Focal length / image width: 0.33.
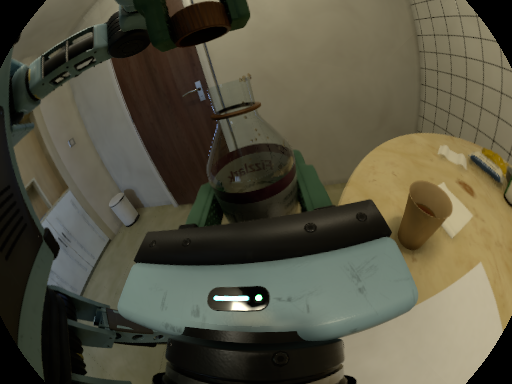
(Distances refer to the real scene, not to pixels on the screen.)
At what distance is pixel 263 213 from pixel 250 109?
0.057 meters

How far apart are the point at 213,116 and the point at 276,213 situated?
6.6 centimetres

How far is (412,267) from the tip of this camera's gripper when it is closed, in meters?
0.260

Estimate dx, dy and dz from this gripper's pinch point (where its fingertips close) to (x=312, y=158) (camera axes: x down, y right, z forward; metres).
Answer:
(-0.249, 0.457, 1.169)

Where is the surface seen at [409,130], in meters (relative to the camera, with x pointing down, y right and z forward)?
(-0.537, 1.341, 1.000)

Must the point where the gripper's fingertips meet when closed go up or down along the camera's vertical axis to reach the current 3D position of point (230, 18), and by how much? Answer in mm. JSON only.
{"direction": "up", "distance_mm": 63}

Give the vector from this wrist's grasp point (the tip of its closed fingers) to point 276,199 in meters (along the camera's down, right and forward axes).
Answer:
(0.027, 0.010, -0.057)

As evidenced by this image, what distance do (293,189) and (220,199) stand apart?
0.045m

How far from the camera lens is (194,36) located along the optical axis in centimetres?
6.7

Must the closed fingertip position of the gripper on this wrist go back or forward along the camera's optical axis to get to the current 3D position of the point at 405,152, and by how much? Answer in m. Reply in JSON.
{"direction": "forward", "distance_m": 0.212}

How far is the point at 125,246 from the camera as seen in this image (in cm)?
141.8

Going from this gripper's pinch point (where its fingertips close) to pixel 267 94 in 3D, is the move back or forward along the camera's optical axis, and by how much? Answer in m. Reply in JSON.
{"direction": "forward", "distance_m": 0.891}

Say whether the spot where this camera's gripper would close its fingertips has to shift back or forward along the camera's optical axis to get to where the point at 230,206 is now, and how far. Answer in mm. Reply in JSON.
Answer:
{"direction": "back", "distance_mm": 53}

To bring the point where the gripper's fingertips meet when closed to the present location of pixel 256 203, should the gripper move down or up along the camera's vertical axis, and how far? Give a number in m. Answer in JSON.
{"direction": "down", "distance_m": 0.029}

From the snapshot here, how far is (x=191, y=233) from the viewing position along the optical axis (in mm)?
70

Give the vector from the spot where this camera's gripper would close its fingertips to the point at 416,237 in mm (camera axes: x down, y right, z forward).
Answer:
(86, 221, 6)

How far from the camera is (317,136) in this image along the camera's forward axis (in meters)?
1.197

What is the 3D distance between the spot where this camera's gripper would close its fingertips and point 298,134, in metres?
1.176

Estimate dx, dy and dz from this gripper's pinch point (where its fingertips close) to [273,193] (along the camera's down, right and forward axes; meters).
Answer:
(0.023, 0.008, -0.060)

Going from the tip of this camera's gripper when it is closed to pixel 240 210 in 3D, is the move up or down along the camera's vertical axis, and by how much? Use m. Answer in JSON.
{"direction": "down", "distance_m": 0.033}
